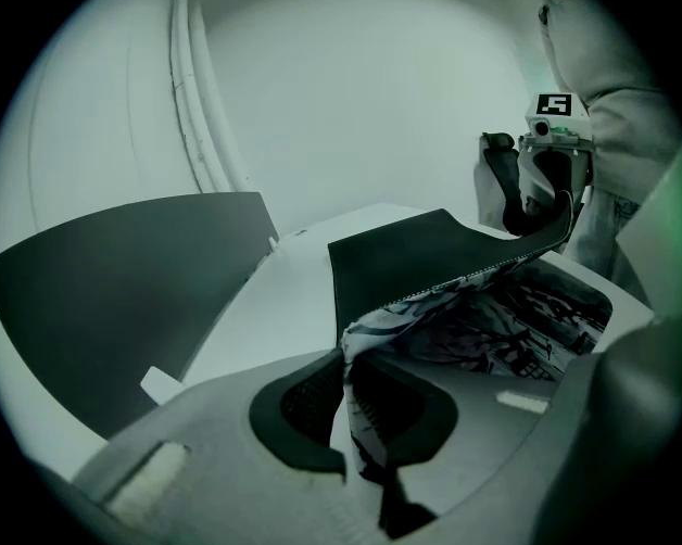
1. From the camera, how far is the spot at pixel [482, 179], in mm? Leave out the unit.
978
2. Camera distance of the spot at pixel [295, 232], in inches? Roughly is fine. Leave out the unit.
35
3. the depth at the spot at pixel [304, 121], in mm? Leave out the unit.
721
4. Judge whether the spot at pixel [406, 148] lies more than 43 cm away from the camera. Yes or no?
yes
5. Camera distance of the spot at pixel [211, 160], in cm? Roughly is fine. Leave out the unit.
39
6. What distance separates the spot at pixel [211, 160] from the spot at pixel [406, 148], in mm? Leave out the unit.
1049
